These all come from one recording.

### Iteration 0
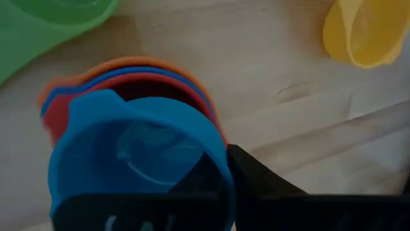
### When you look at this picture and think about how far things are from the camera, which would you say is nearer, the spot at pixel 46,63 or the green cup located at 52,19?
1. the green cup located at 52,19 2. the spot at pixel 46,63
1

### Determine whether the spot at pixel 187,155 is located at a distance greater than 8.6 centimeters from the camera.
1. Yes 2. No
1


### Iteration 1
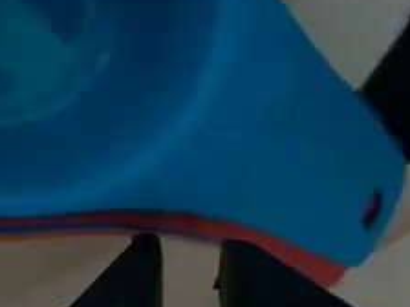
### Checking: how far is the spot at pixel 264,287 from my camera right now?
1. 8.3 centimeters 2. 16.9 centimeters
1

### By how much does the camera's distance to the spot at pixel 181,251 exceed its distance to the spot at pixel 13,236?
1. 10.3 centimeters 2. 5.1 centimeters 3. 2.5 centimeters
3


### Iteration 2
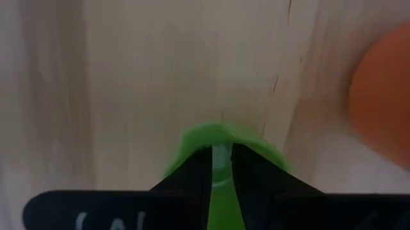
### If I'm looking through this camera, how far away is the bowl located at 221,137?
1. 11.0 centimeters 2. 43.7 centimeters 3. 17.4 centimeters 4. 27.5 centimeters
1

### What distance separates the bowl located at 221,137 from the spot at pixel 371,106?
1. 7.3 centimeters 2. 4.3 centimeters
1

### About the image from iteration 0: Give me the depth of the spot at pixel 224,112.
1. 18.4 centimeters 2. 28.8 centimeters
1

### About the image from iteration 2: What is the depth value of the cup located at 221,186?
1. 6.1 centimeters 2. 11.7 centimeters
2

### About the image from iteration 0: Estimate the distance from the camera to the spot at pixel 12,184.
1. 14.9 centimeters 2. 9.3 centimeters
1

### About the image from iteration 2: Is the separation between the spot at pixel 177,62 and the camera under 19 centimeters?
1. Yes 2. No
1

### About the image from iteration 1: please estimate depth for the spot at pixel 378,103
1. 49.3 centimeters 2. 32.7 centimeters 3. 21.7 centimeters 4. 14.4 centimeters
4

